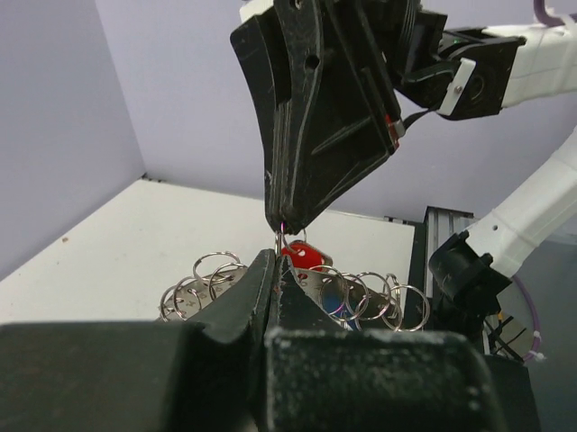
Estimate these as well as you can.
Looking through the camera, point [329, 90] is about 17.7cm away.
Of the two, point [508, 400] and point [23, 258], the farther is point [23, 258].
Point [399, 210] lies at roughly 78.7cm from the camera.
